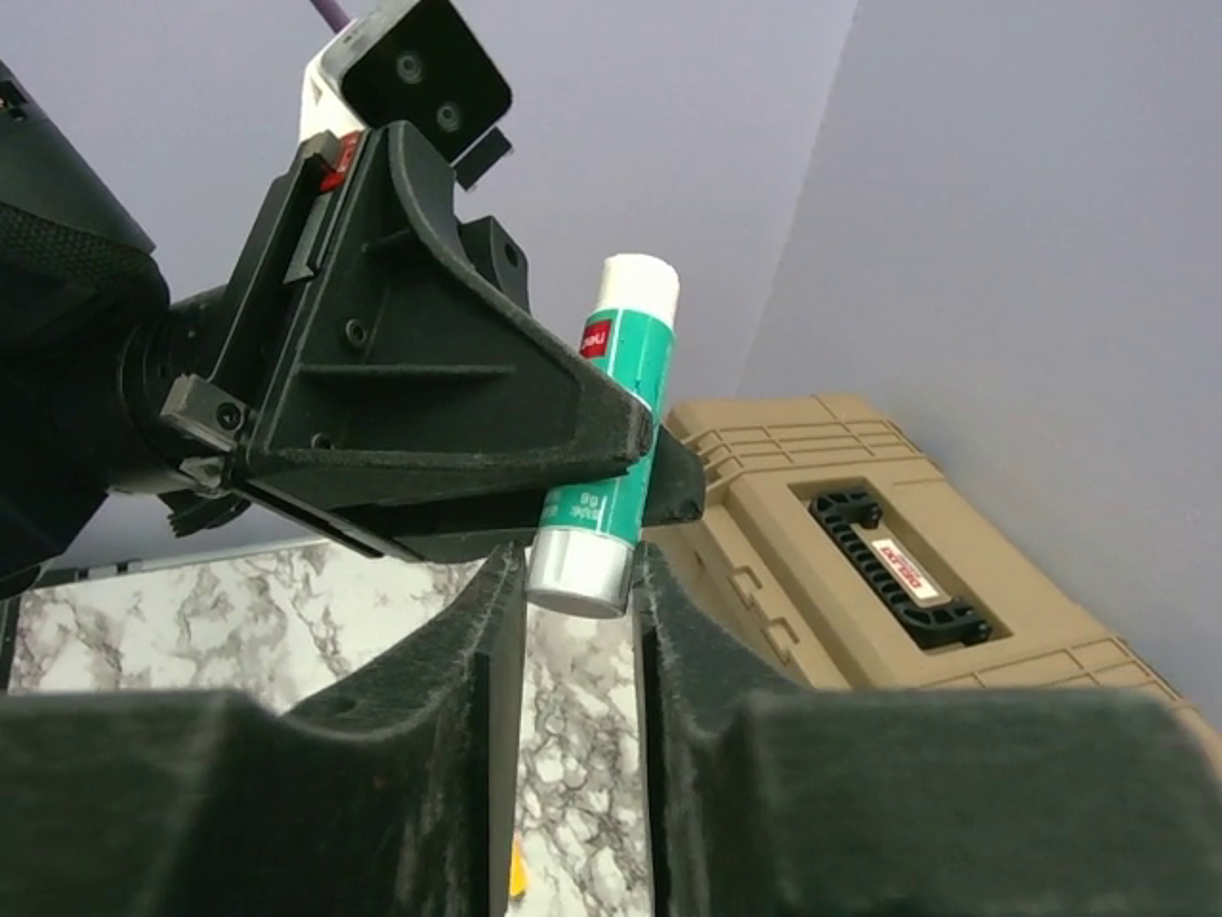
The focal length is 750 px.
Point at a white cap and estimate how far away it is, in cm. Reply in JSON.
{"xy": [638, 281], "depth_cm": 15.5}
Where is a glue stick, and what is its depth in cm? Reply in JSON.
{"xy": [587, 539], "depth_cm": 13.4}
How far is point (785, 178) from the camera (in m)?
0.771
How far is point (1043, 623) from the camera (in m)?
0.503
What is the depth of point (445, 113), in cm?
22.7
